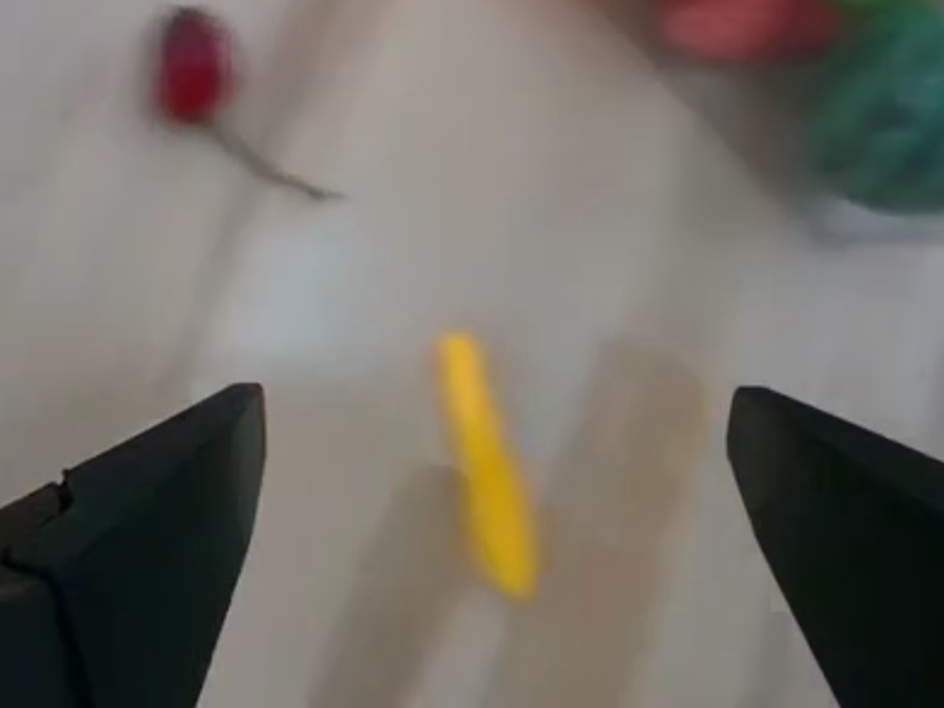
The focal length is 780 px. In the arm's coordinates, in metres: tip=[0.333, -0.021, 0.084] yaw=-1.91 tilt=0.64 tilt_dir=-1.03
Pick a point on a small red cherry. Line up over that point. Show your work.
Small red cherry: at (196, 71)
Spot straight below the gripper: (329, 406)
Error right in the image ≈ -0.036 m
Error up in the image ≈ 0.068 m
Image right, in the arm's axes = (cos(yaw), sin(yaw)) = (cos(-1.91), sin(-1.91)) = (-0.333, -0.943)
Image up, in the arm's axes = (-sin(yaw), cos(yaw)) = (0.943, -0.333)
Move = error right × image right + error up × image up = -0.036 × (-0.333, -0.943) + 0.068 × (0.943, -0.333) = (0.076, 0.011) m
New position = tip + move = (0.333, -0.021) + (0.076, 0.011) = (0.409, -0.010) m
Length of the move = √(0.076² + 0.011²) = 0.077 m
Lined up before the move (within 0.02 m)? 0.077 ≥ 0.02, so no
